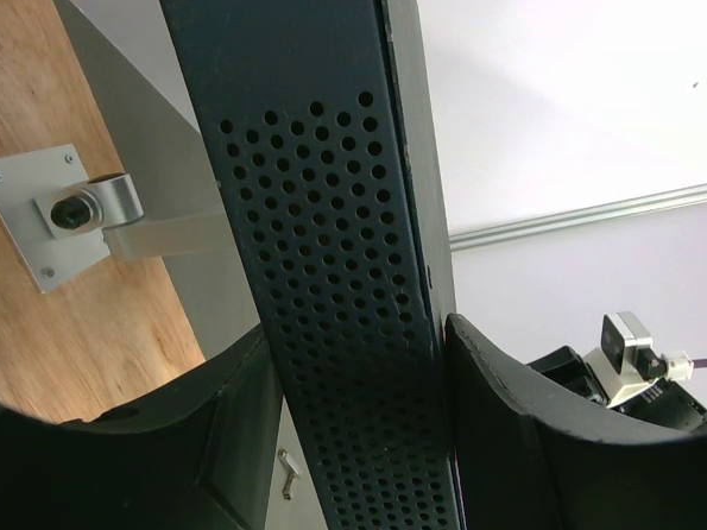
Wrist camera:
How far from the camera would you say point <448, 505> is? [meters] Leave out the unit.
0.13
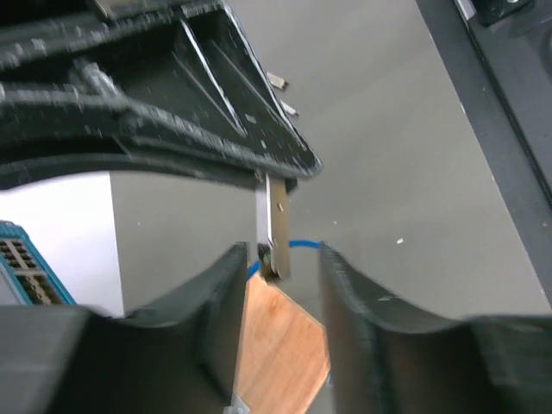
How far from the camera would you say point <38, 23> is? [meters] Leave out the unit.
0.10
